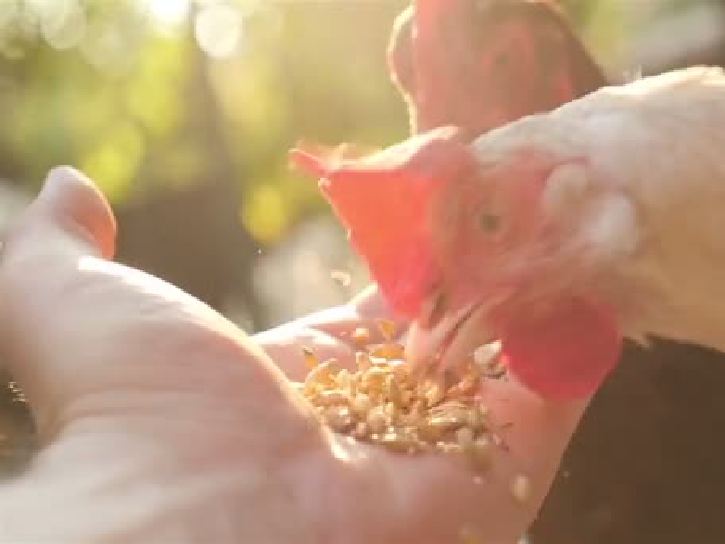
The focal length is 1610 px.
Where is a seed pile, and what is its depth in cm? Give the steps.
Pixel: (401, 401)
Edge pixels: (309, 373), (495, 436)
Apparent size = √((495 - 309)² + (436 - 373)²) = 196 px
Real size ≈ 5.5 cm
Depth = focal length · real size / apparent size = 1610 · 5.5 / 196 = 45.2 cm
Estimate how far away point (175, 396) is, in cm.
38.0
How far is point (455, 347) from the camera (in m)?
0.406
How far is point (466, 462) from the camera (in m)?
0.441
